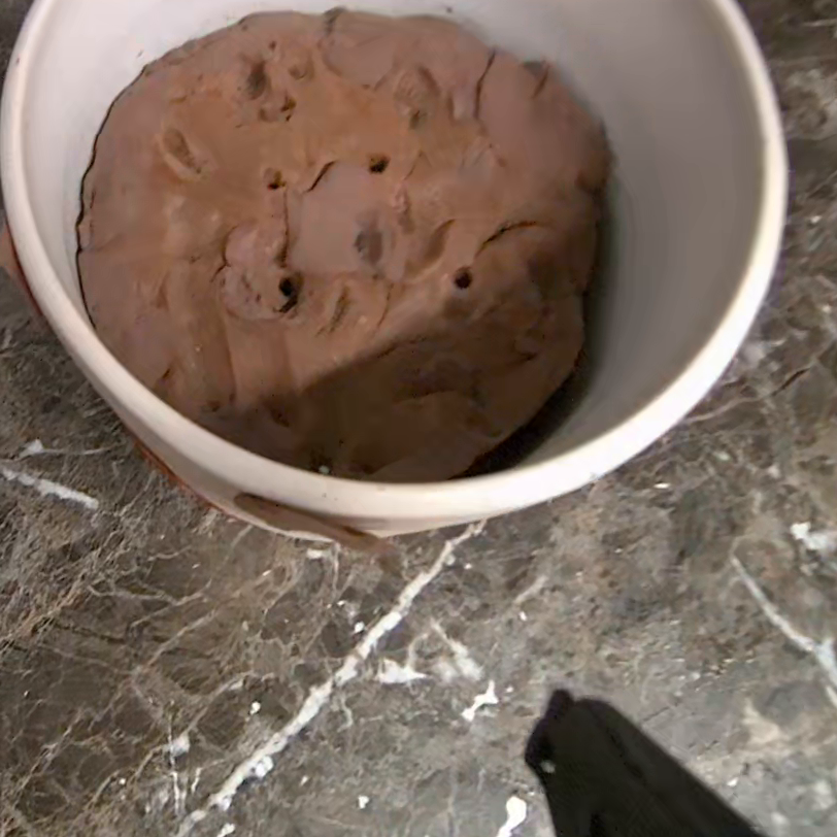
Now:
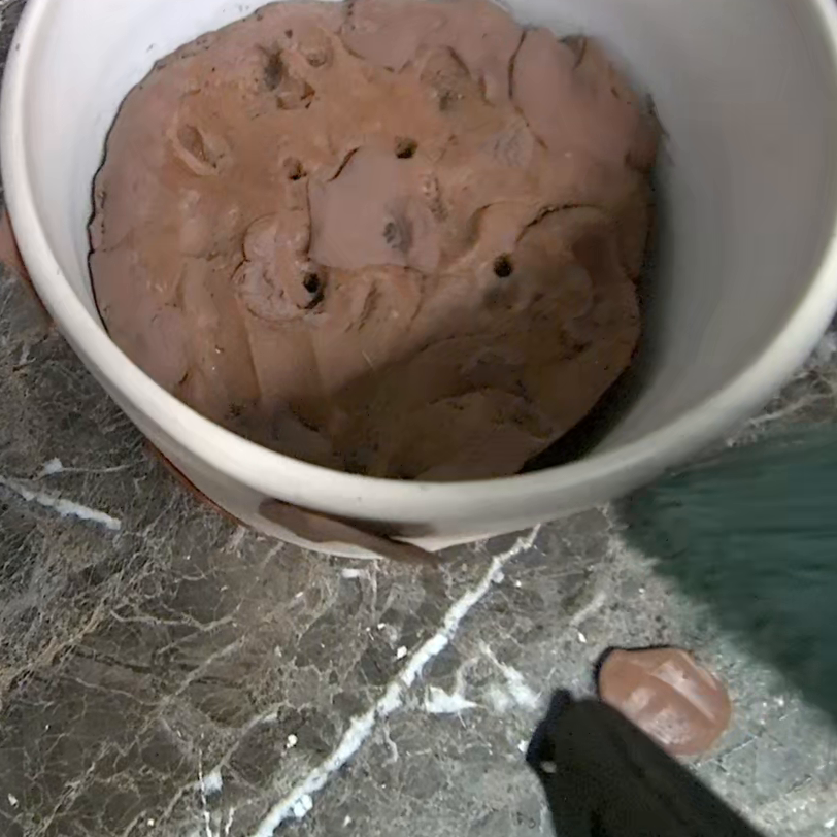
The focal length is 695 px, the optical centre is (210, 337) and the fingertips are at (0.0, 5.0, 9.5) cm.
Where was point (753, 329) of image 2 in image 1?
[680, 344]
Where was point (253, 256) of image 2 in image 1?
[233, 260]
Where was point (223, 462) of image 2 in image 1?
[199, 457]
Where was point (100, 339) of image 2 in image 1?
[88, 336]
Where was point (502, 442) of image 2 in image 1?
[456, 441]
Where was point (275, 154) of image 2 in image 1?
[256, 163]
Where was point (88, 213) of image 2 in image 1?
[77, 213]
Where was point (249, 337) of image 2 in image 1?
[228, 337]
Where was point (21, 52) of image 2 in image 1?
[22, 60]
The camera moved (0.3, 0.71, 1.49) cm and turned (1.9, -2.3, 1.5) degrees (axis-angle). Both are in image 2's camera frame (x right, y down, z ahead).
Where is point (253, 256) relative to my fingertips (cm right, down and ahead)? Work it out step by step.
Match in image 1: (233, 260)
Lens distortion: small
Corrected for the turn = (233, 260) rotated by (-1.9, 2.3, -1.5) degrees = (259, 282)
Disparity in y = 282 − 256 = 26 px
Pixels from centre = 282 − 337 = -55 px
Depth = (focal length × move down − pixels from centre × move ahead) / disparity = (695 × 0.71 − (-55) × 1.49) / 26 = (493.45 − (-81.95)) / 26 = 575.4 / 26 = 22.1 cm
Right of the camera ≈ 1.4 cm
Down from the camera ≈ -2.4 cm
Offset = (right, down, depth) − fingertips = (1.4, -2.4, 22.1) − (0.0, 5.0, 9.5) = (1.4, -7.4, 12.6) cm
Between the fingers? no
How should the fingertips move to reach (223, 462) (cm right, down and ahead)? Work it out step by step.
Match in image 1: (199, 457)
Lens distortion: small
Corrected for the turn = (199, 457) rotated by (-1.9, 2.3, -1.5) degrees = (230, 481)
Disparity in y = 481 − 462 = 19 px
Pixels from centre = 481 − 337 = 144 px
Depth = (focal length × move down − pixels from centre × move ahead) / disparity = (695 × 0.71 − 144 × 1.49) / 19 = (493.45 − 214.56) / 19 = 278.89 / 19 = 14.7 cm
Right of the camera = (x − centre x) × depth / focal length = (223 − 210) × 14.7 / 695 = 0.3 cm
Down from the camera = (y − centre y) × depth / focal length = (462 − 337) × 14.7 / 695 = 2.6 cm
Offset = (right, down, depth) − fingertips = (0.3, 2.6, 14.7) − (0.0, 5.0, 9.5) = (0.3, -2.4, 5.2) cm
Between the fingers? no
